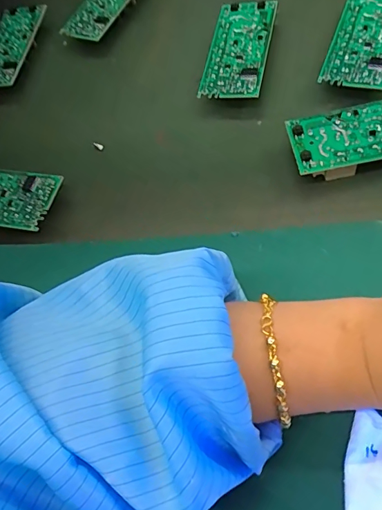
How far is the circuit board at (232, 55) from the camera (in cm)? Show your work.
Edge pixels: (248, 2), (227, 99)
Real span ≈ 8.1 cm
Span in pixels = sqrt((248 - 227)^2 + (99 - 2)^2) = 99 px
Focal length ≈ 430 px
Distance = focal length * real span / span in pixels = 430 * 8.1 / 99 = 35.2 cm
